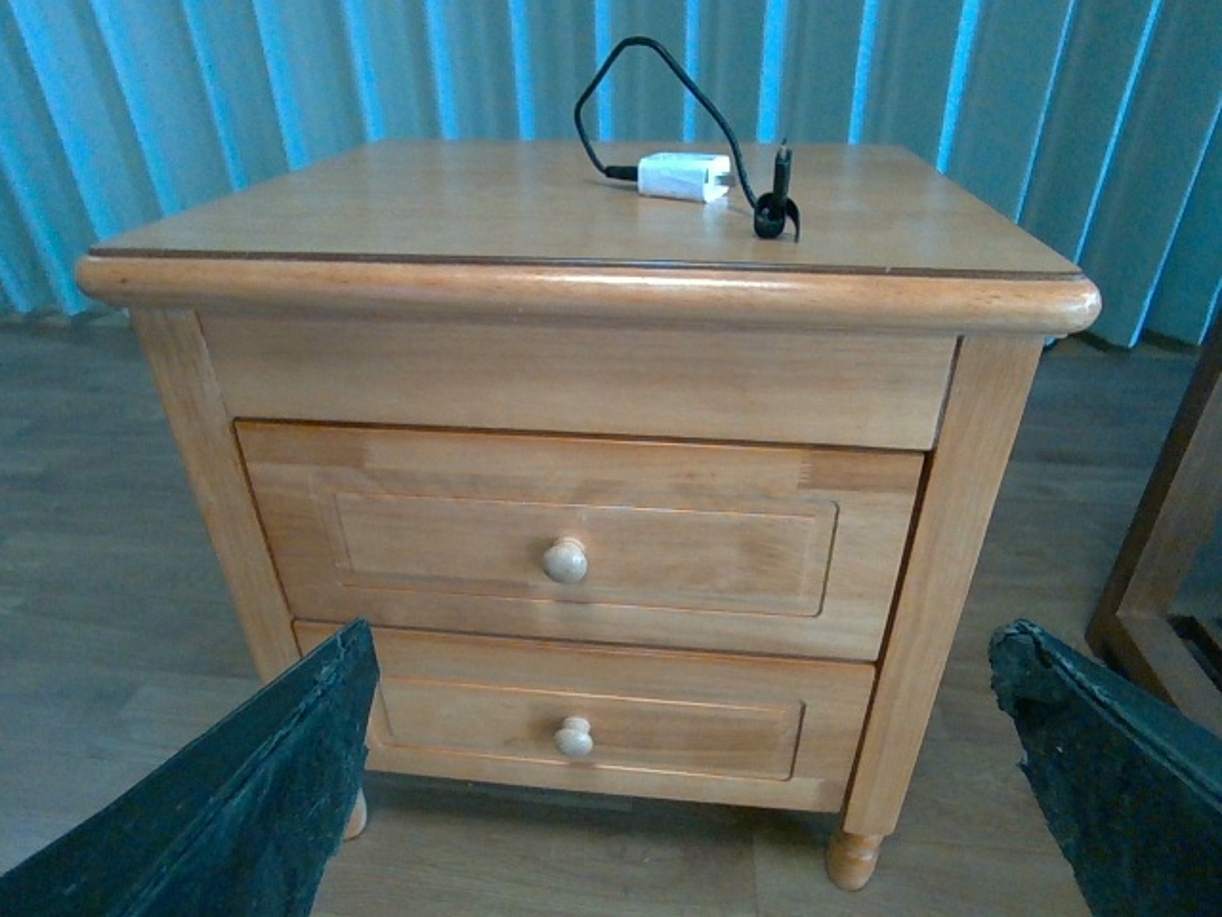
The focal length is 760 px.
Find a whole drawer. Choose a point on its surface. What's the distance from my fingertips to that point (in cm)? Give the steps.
Where the fingertips would meet: pixel (672, 638), depth ≈ 10.0 cm
Whole drawer: pixel (757, 549), depth ≈ 43.8 cm
Forward = object depth − fingertip depth = 43.8 − 10.0 = 33.8 cm
Right of the fingertips ≈ 7.5 cm
Down from the fingertips ≈ 2.4 cm
Distance = √(forward² + right² + down²) = √(33.8² + 7.5² + 2.4²) = 34.7 cm
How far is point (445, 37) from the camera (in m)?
1.380
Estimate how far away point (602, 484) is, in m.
0.426
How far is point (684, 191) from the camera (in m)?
0.472
